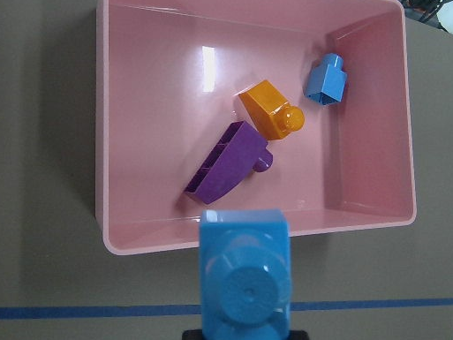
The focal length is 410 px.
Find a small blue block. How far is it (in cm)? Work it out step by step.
Location: (245, 256)
Opposite edges: (200, 276), (290, 276)
Apparent size = 290 − 200 = 90 px
True size ≈ 3.2 cm
Depth = focal length × true size / apparent size = 410 × 3.2 / 90 = 14.6 cm
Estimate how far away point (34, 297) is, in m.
0.367
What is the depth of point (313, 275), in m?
0.493
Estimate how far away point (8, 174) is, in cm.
36.7
